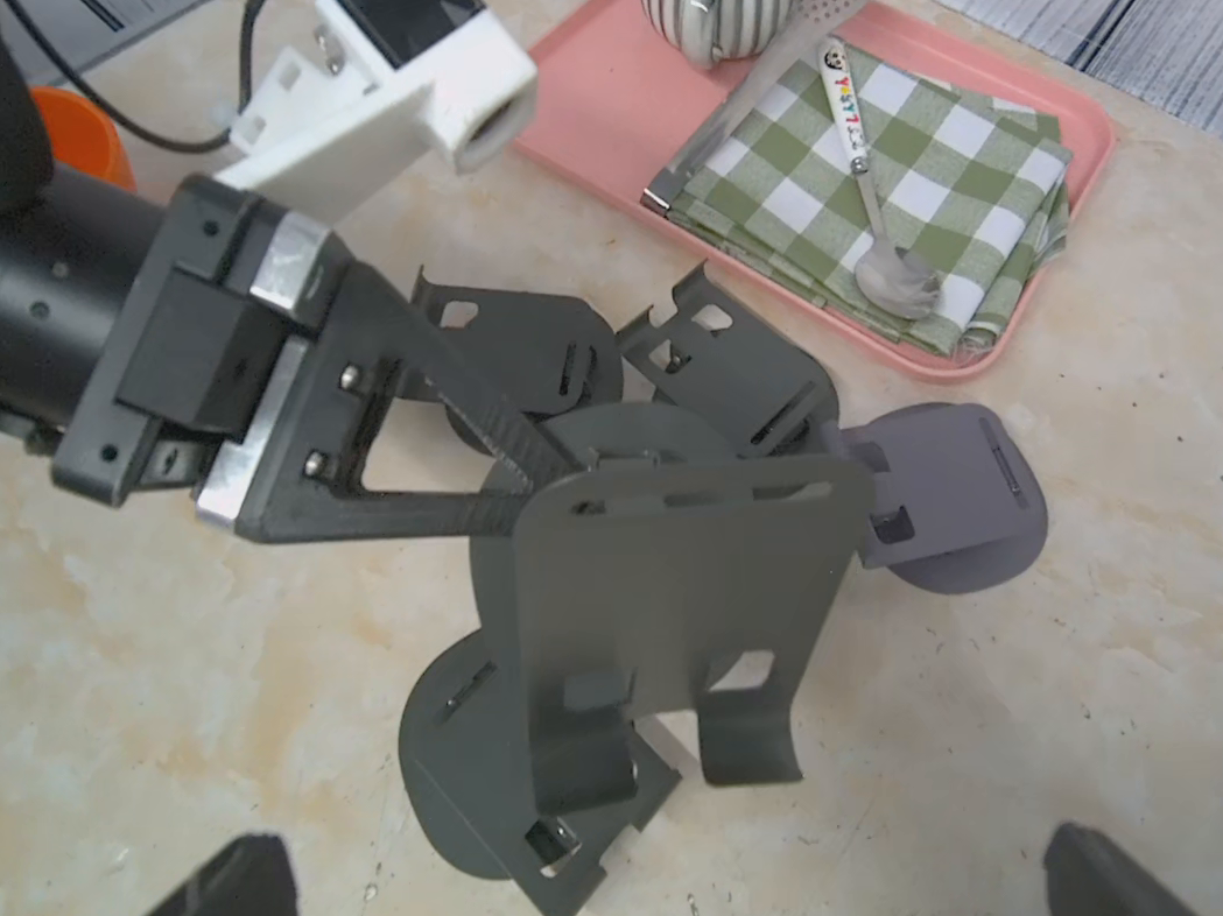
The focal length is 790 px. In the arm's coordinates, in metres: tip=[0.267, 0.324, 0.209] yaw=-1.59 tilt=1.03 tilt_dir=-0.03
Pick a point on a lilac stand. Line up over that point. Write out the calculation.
Lilac stand: at (963, 498)
Where the gripper would land: (669, 904)
Error right in the picture: about 0.118 m
Error up in the picture: about 0.131 m
Picture right, in the arm's axes = (cos(yaw), sin(yaw)) = (cos(-1.59), sin(-1.59)) = (-0.019, -1.000)
Picture up, in the arm's axes = (-sin(yaw), cos(yaw)) = (1.000, -0.019)
Move = error right * picture right + error up * picture up = 0.118 * (-0.019, -1.000) + 0.131 * (1.000, -0.019) = (0.129, -0.120) m
New position = tip + move = (0.267, 0.324) + (0.129, -0.120) = (0.396, 0.204) m
Length of the move = sqrt(0.129^2 + (-0.120)^2) = 0.176 m
Lined up to begin with (within 0.02 m)? 0.176 >= 0.02, so no
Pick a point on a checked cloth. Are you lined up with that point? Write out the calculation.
Checked cloth: at (900, 195)
Where the gripper would land: (669, 904)
Error right in the picture: about 0.116 m
Error up in the picture: about 0.292 m
Picture right, in the arm's axes = (cos(yaw), sin(yaw)) = (cos(-1.59), sin(-1.59)) = (-0.019, -1.000)
Picture up, in the arm's axes = (-sin(yaw), cos(yaw)) = (1.000, -0.019)
Move = error right * picture right + error up * picture up = 0.116 * (-0.019, -1.000) + 0.292 * (1.000, -0.019) = (0.290, -0.122) m
New position = tip + move = (0.267, 0.324) + (0.290, -0.122) = (0.557, 0.202) m
Length of the move = sqrt(0.290^2 + (-0.122)^2) = 0.315 m
Lined up (within 0.02 m)? 0.315 >= 0.02, so no
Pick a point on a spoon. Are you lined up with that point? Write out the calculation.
Spoon: at (851, 145)
Where the gripper would land: (669, 904)
Error right in the picture: about 0.091 m
Error up in the picture: about 0.314 m
Picture right, in the arm's axes = (cos(yaw), sin(yaw)) = (cos(-1.59), sin(-1.59)) = (-0.019, -1.000)
Picture up, in the arm's axes = (-sin(yaw), cos(yaw)) = (1.000, -0.019)
Move = error right * picture right + error up * picture up = 0.091 * (-0.019, -1.000) + 0.314 * (1.000, -0.019) = (0.312, -0.097) m
New position = tip + move = (0.267, 0.324) + (0.312, -0.097) = (0.579, 0.227) m
Length of the move = sqrt(0.312^2 + (-0.097)^2) = 0.327 m
Lined up (within 0.02 m)? 0.327 >= 0.02, so no
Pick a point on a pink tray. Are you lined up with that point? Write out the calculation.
Pink tray: at (963, 367)
Where the gripper would land: (669, 904)
Error right in the picture: about 0.131 m
Error up in the picture: about 0.196 m
Picture right, in the arm's axes = (cos(yaw), sin(yaw)) = (cos(-1.59), sin(-1.59)) = (-0.019, -1.000)
Picture up, in the arm's axes = (-sin(yaw), cos(yaw)) = (1.000, -0.019)
Move = error right * picture right + error up * picture up = 0.131 * (-0.019, -1.000) + 0.196 * (1.000, -0.019) = (0.194, -0.135) m
New position = tip + move = (0.267, 0.324) + (0.194, -0.135) = (0.461, 0.189) m
Length of the move = sqrt(0.194^2 + (-0.135)^2) = 0.236 m
Lined up (within 0.02 m)? 0.236 >= 0.02, so no
